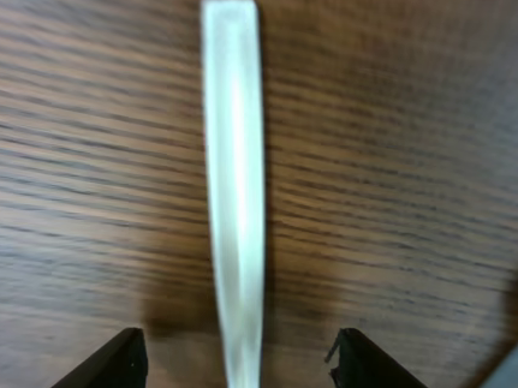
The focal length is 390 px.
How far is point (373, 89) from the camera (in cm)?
7.6
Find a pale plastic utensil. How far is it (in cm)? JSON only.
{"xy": [228, 11], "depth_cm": 6.8}
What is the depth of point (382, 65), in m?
0.074
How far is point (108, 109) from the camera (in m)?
0.076
